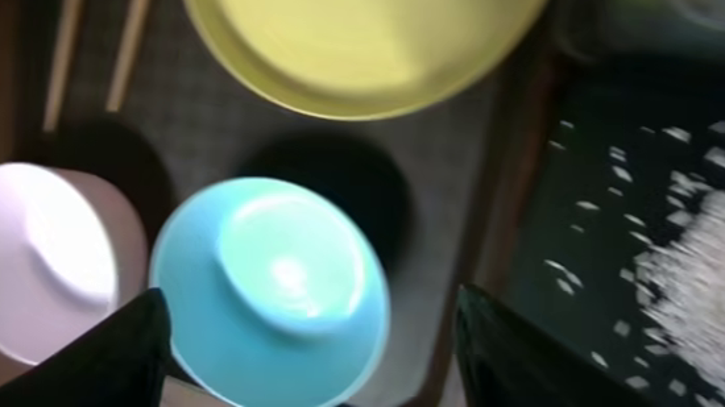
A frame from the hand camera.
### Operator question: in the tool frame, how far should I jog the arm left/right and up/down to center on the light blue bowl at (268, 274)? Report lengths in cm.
It's 2cm left and 9cm down in the gripper's frame.

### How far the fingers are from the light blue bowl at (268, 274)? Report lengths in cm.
16cm in a straight line.

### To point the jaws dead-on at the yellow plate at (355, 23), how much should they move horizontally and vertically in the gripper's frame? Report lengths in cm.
Aligning the claw with the yellow plate at (355, 23) in the tool frame takes 3cm right and 5cm up.

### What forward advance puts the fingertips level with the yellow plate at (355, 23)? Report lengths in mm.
Looks like 164mm.

